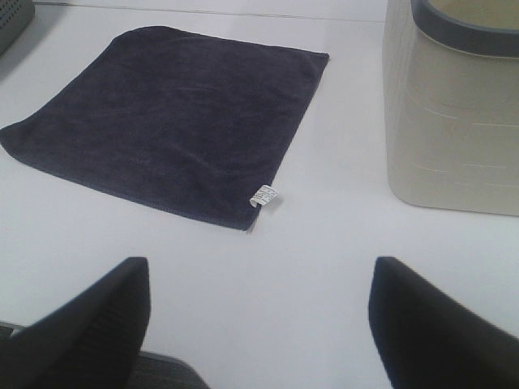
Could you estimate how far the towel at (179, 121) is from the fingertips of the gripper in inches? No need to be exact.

17 inches

